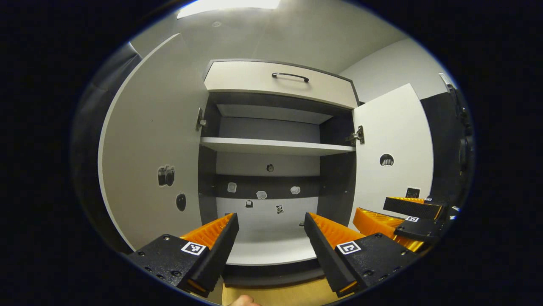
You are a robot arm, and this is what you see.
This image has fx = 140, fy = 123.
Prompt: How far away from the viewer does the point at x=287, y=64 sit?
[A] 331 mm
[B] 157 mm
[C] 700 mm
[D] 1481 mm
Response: A

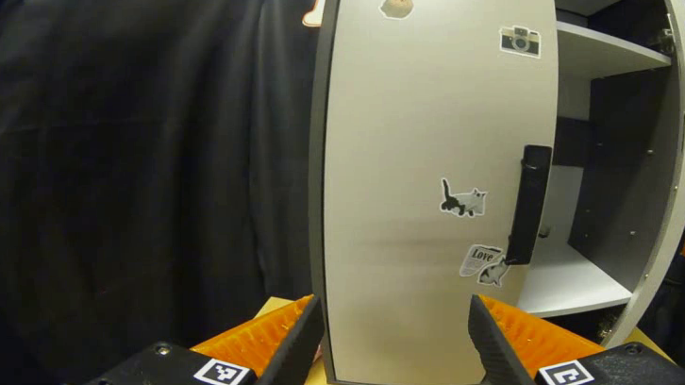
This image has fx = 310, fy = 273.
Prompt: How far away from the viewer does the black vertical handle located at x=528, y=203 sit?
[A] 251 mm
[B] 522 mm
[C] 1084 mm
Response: A

